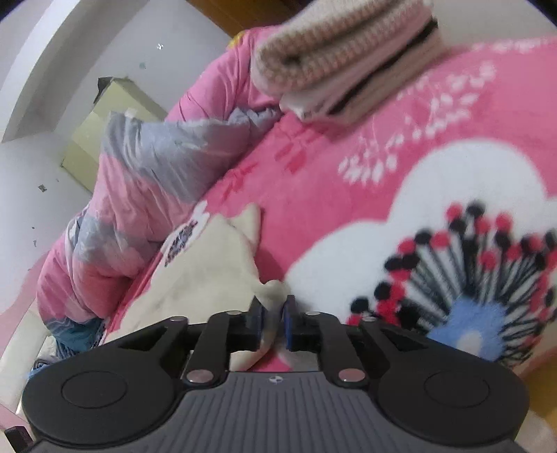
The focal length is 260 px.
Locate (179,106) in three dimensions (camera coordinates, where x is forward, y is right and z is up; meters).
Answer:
(0.672, -0.289, 0.399)

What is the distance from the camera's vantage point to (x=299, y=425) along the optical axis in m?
0.042

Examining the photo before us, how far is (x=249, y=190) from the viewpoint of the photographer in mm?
436

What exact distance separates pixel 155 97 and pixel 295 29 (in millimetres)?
2552

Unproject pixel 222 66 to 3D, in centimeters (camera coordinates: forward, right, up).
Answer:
(60.1, -14.9, 48.6)

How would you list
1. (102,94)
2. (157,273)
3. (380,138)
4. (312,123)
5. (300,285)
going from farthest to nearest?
1. (102,94)
2. (157,273)
3. (312,123)
4. (380,138)
5. (300,285)

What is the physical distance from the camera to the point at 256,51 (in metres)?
0.227

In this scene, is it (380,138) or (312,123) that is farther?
(312,123)

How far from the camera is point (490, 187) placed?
9.9 centimetres

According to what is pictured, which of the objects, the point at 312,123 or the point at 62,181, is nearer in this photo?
the point at 312,123

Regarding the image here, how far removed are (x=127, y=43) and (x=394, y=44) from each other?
2.837m

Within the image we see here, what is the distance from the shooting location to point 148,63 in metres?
1.911

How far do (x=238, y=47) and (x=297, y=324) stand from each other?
755 millimetres

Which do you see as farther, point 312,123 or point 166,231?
point 166,231

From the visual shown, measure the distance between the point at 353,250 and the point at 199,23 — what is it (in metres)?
2.734

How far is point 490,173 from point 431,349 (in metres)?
0.108

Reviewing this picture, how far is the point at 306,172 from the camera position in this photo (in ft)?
0.976

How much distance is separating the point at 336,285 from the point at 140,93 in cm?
262.6

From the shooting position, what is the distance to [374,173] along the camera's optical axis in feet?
0.618

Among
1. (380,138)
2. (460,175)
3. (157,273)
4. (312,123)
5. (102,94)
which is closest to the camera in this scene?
(460,175)

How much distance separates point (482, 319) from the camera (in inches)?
3.11

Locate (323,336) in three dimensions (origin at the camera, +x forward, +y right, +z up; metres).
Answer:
(0.080, 0.016, -0.031)

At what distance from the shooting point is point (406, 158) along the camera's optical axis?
169 mm
